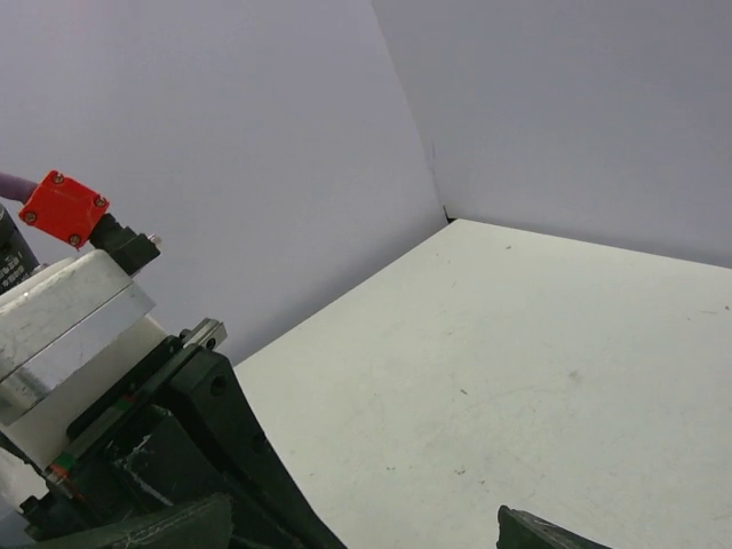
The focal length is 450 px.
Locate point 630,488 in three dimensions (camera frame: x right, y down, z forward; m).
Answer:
(0.216, 0.175, 0.359)

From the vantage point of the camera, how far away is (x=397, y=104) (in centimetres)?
85.6

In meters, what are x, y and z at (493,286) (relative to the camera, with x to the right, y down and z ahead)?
(0.185, 0.019, 0.641)

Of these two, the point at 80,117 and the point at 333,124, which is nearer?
the point at 80,117

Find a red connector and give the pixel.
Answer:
(63,208)

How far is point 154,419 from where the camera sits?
0.145 meters

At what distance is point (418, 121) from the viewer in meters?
0.819

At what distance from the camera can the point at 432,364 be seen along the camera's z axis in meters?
0.562

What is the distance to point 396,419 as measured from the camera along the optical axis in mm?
513

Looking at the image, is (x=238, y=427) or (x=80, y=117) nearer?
(x=238, y=427)

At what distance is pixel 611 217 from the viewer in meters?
0.590

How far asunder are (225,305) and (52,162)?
33.0 cm

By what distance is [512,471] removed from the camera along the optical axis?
0.409 meters

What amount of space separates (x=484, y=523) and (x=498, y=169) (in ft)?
1.689

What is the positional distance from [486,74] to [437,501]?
1.772 ft

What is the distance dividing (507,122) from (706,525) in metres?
0.511

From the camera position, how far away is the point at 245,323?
81.5 cm

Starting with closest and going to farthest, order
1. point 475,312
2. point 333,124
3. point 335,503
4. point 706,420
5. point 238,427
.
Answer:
point 238,427
point 706,420
point 335,503
point 475,312
point 333,124
